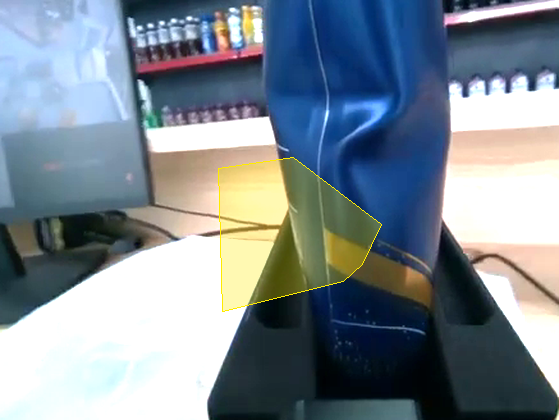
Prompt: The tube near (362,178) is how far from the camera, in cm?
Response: 6.2

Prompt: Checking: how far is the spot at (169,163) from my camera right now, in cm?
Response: 60.5

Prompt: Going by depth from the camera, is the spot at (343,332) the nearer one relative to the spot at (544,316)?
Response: yes

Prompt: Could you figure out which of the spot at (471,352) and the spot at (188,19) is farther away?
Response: spot at (188,19)

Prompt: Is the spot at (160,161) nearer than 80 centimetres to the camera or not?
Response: yes

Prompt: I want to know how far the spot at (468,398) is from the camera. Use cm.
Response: 5.9

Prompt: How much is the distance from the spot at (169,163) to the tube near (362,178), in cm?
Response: 57.1

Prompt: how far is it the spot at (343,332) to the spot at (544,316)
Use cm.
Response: 34.7

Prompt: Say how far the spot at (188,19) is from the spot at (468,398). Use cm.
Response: 198.9

